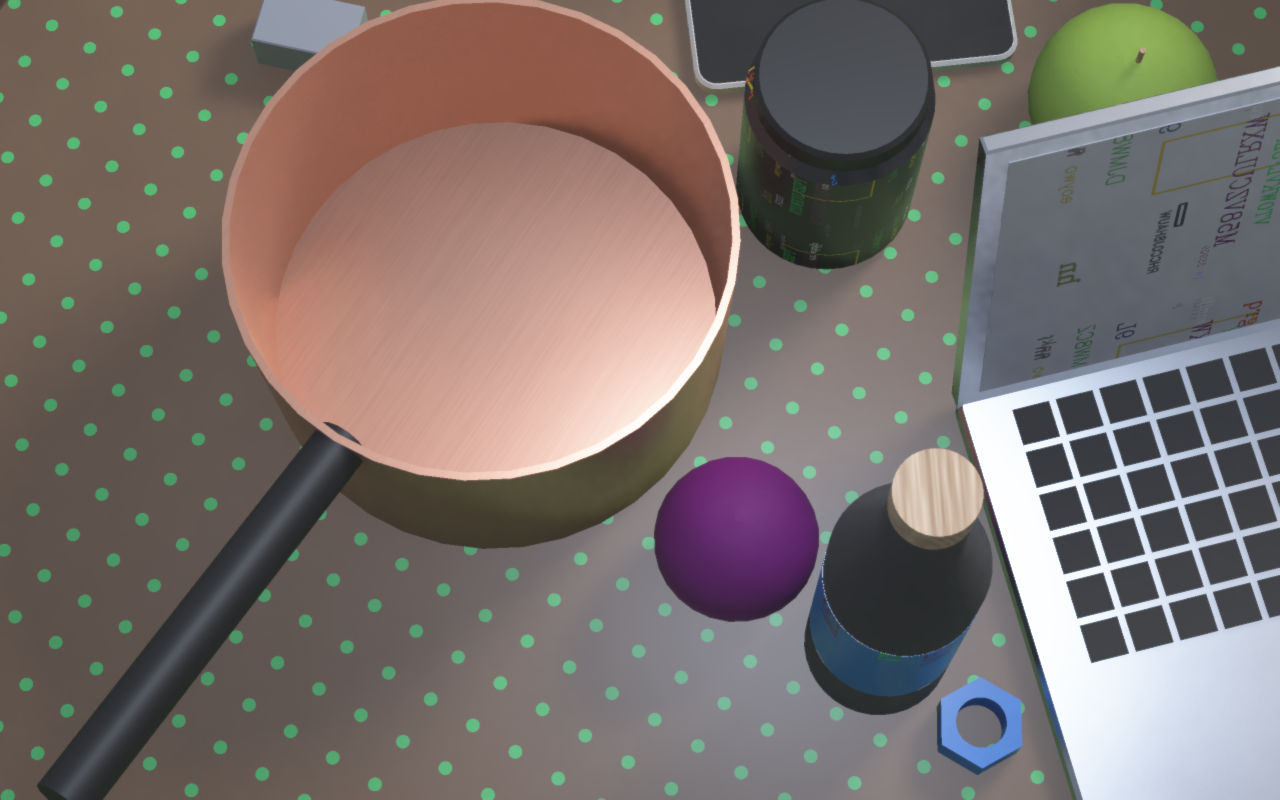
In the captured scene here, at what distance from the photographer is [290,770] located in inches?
41.78

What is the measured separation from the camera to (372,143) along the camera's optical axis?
3.687 ft

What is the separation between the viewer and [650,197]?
113.2 cm

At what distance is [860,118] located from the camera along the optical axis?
101.7cm

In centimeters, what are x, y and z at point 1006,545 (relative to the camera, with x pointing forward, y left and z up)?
(107.7, -15.1, -6.0)

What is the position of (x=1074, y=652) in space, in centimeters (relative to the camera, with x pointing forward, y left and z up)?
(106.4, -17.6, -10.3)

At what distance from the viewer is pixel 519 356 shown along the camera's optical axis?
1110 mm

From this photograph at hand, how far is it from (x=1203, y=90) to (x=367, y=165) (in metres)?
0.376

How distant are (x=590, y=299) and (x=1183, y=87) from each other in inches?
10.33

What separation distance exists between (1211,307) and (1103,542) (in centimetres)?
10.6

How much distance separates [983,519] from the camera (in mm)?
1093

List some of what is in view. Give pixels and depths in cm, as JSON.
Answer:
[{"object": "nut", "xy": [994, 703], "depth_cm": 105.5}, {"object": "bottle", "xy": [900, 585], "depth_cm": 90.9}]

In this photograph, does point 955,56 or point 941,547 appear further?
point 955,56

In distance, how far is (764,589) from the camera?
1.030m

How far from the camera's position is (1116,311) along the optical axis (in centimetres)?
105.7

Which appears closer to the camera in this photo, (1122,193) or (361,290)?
(1122,193)

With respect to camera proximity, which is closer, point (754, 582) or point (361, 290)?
point (754, 582)

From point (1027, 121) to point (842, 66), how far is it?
15.3cm
